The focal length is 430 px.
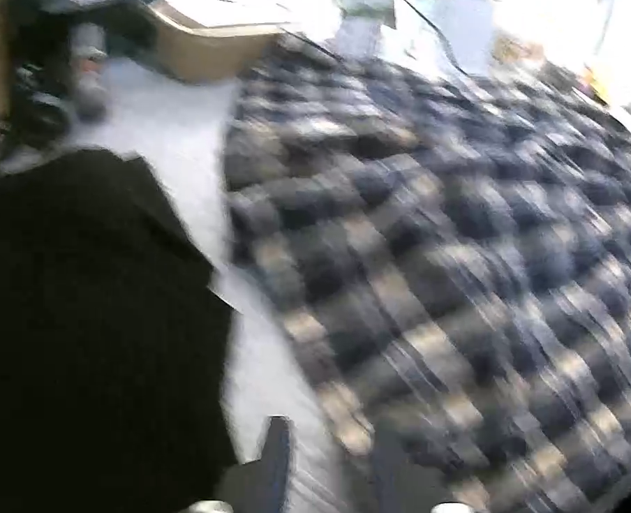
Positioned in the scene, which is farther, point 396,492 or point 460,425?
point 460,425

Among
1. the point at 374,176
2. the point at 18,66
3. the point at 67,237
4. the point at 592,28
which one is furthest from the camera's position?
the point at 592,28

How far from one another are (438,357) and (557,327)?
90 millimetres

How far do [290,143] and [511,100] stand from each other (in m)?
0.32

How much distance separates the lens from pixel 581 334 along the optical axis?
0.700 ft

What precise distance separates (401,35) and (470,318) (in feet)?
1.60

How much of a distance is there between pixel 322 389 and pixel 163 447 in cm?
7.3

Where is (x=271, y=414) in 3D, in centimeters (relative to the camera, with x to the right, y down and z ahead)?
(-1.9, 6.7, 17.3)

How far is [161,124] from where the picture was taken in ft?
1.10

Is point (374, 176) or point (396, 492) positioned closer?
point (396, 492)

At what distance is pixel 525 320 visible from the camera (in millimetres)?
213

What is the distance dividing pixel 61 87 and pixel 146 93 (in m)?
0.09

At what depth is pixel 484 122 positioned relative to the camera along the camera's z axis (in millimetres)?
389

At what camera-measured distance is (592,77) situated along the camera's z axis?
557mm

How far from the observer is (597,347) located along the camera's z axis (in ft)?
0.68

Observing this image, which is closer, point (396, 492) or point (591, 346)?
point (396, 492)

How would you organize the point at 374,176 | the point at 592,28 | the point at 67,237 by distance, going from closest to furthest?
the point at 67,237 → the point at 374,176 → the point at 592,28

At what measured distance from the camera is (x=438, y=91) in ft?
1.41

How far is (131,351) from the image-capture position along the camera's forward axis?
17.3 centimetres

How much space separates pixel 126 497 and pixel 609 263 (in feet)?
1.06

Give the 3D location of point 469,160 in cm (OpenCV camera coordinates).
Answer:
(9.8, -6.5, 26.1)

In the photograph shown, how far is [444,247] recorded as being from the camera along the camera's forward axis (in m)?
0.22

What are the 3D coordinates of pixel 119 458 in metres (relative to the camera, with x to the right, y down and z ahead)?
(-0.076, 0.074, 0.138)
